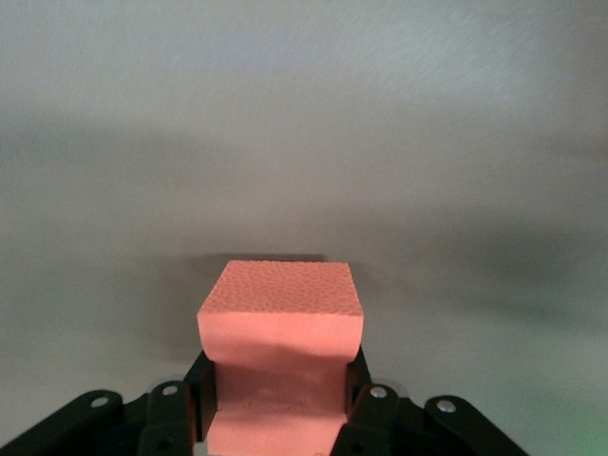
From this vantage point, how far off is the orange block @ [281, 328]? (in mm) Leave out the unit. 132
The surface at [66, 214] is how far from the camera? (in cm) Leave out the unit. 18.5
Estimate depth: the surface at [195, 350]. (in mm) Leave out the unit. 216
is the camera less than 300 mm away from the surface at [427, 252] yes
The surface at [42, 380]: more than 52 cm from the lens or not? no
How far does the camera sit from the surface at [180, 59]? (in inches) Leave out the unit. 6.4
